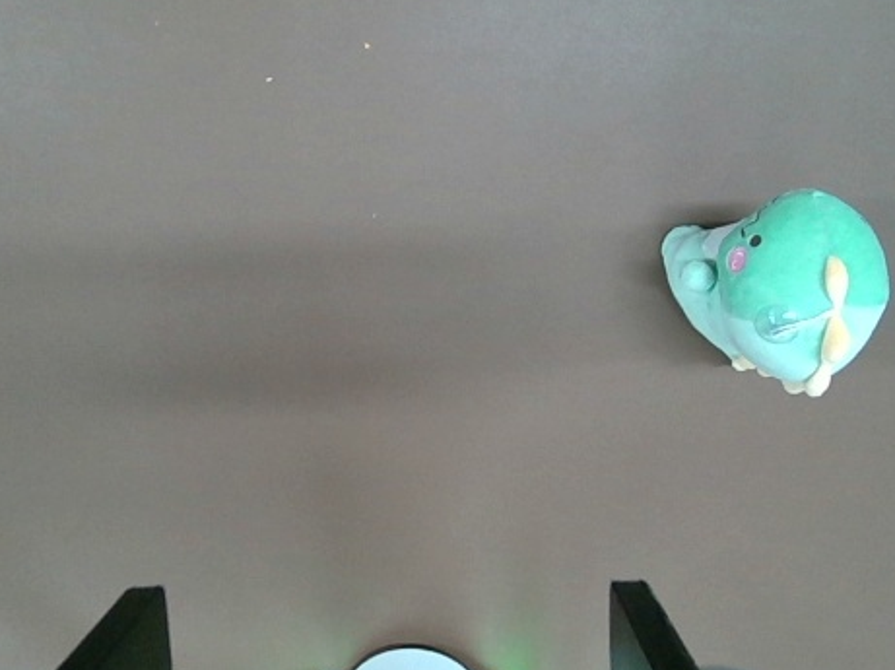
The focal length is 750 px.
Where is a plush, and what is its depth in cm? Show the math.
Pixel: (781, 286)
Edge pixels: (758, 210), (816, 395)
Size in pixels = sqrt((816 - 758)^2 + (395 - 210)^2) = 194 px
True size ≈ 12.6 cm
Depth = focal length * true size / size in pixels = 750 * 12.6 / 194 = 48.7 cm
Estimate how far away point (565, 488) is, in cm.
69.4
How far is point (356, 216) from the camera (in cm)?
63.2
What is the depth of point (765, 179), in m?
0.611
